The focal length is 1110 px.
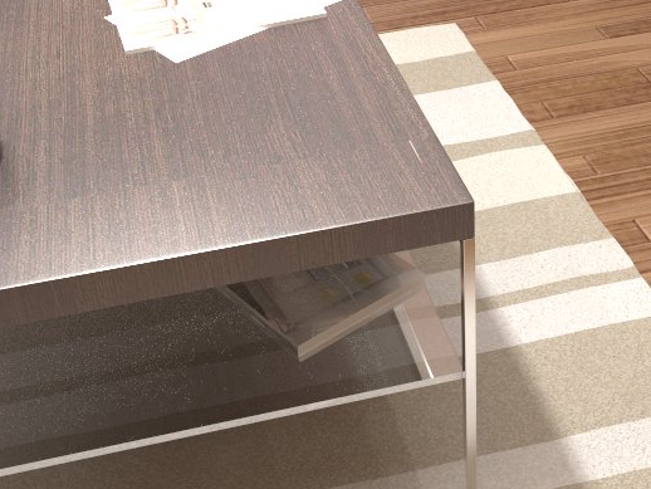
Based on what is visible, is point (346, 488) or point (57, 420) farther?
point (346, 488)

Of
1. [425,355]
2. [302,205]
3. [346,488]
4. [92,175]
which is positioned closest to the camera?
[302,205]

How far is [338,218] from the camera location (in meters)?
1.35

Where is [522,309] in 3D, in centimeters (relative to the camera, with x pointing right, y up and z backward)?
(36, -12, -204)

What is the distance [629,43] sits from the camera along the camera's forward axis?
2868 mm

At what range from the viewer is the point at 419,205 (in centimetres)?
136

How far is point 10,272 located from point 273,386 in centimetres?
41

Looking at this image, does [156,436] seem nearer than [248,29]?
Yes

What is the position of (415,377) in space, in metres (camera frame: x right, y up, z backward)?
(0.12, -0.18, -1.54)

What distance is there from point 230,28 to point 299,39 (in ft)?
0.40

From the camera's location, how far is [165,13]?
6.11ft

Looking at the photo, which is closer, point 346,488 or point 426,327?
point 426,327

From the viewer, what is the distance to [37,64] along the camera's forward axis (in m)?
1.75

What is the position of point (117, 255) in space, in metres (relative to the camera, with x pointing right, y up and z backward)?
(-0.24, -0.01, -1.32)

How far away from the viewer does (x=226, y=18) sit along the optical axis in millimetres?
1826

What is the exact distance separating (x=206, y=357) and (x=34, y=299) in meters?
0.35

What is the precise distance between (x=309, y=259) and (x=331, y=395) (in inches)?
9.9

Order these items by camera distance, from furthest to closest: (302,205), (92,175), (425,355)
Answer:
(425,355) > (92,175) > (302,205)

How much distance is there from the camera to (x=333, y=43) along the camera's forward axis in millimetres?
1737

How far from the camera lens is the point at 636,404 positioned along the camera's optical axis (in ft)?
5.97

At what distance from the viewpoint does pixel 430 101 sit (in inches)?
106

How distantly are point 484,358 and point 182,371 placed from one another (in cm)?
59

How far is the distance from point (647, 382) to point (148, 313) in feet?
2.72
